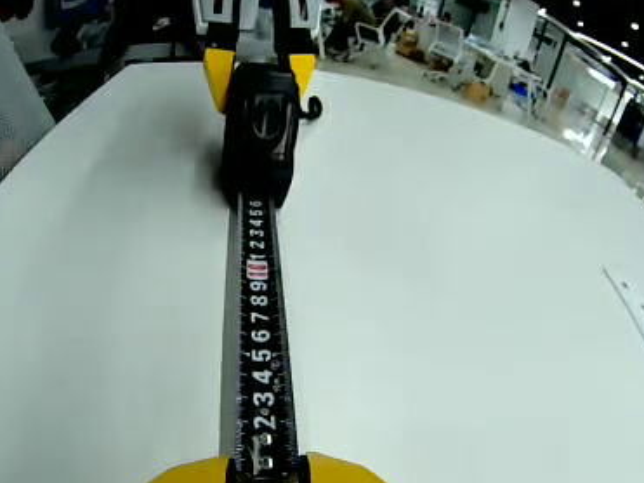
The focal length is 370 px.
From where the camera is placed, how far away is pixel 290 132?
223mm

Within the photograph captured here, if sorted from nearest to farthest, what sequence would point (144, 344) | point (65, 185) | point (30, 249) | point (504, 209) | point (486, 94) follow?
point (144, 344) → point (30, 249) → point (65, 185) → point (504, 209) → point (486, 94)

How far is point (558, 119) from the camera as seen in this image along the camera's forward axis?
13.371 feet

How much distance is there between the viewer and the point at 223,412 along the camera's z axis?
0.131m

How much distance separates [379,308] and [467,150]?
32.0 cm

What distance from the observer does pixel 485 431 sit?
5.88 inches

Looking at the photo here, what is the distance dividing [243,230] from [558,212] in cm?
37.0

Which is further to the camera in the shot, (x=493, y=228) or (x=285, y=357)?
(x=493, y=228)

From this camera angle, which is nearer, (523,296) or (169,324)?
(169,324)

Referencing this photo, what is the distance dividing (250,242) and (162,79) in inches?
14.76

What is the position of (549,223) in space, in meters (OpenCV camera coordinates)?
(0.246, -0.025, 0.342)

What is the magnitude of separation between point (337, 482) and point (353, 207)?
202 millimetres

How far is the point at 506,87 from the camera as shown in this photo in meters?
3.949

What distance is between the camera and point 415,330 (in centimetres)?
18.8

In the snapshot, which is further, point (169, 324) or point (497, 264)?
point (497, 264)

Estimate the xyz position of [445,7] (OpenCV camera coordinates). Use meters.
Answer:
(1.973, -3.526, 4.531)

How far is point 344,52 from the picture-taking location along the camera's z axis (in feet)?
12.069

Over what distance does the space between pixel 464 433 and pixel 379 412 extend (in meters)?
0.045

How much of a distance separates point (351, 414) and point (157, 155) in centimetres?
24.2

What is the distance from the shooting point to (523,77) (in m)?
3.929

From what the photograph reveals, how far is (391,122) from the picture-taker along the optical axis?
43.4 centimetres

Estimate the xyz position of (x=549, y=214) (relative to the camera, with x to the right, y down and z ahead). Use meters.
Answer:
(0.258, -0.036, 0.358)

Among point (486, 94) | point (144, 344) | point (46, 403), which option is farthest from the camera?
point (486, 94)
